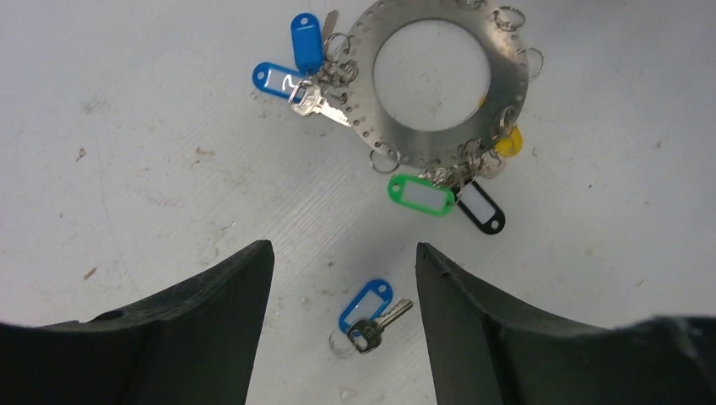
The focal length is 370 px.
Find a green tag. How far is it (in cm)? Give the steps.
Position in the image: (414, 193)
Endpoints: (387, 183), (453, 205)
Size in pixels = sqrt((453 - 387)^2 + (205 - 183)^2) = 70 px
Real size ≈ 5.0 cm
Distance from the camera = focal length * real size / size in pixels = 370 * 5.0 / 70 = 26.4 cm
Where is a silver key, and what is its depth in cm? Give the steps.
Position in the image: (314, 105)
Endpoints: (293, 91), (349, 123)
Size in pixels = sqrt((349 - 293)^2 + (123 - 91)^2) = 64 px
Real size ≈ 4.9 cm
Distance from the camera = focal length * real size / size in pixels = 370 * 4.9 / 64 = 28.3 cm
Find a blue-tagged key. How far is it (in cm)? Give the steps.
Position in the image: (304, 24)
Endpoints: (293, 46), (322, 42)
Size in pixels = sqrt((322 - 293)^2 + (46 - 42)^2) = 29 px
Real size ≈ 2.2 cm
Distance from the camera = focal length * real size / size in pixels = 370 * 2.2 / 29 = 28.1 cm
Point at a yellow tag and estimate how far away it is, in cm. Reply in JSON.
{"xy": [508, 147], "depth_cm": 26.5}
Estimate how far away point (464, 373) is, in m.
0.082
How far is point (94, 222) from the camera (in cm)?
27.8
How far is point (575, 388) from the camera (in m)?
0.046
